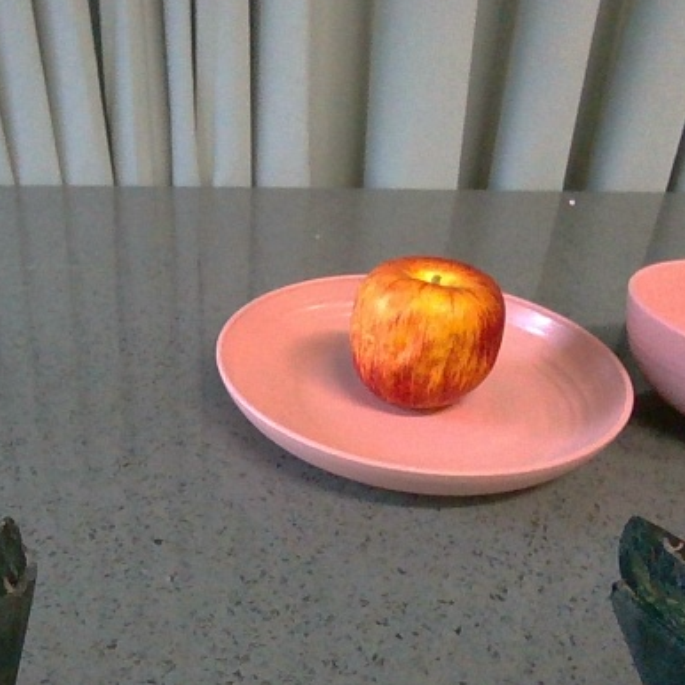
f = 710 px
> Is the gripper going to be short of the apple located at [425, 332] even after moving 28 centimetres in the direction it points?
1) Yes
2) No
2)
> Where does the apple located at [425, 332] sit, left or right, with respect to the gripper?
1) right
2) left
1)
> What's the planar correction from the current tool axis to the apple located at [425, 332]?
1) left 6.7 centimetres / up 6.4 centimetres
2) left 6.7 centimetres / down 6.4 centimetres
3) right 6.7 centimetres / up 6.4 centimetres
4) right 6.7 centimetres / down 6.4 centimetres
4)
